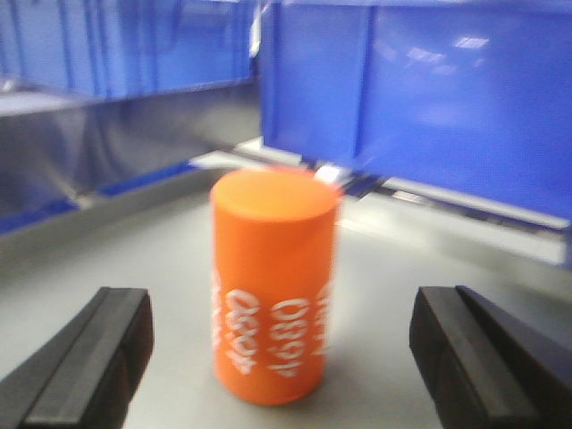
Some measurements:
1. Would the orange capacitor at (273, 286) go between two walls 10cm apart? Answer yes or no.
yes
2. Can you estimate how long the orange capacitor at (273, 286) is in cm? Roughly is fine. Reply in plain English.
9cm.
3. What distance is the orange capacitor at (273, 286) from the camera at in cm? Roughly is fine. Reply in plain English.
I'd estimate 15cm.
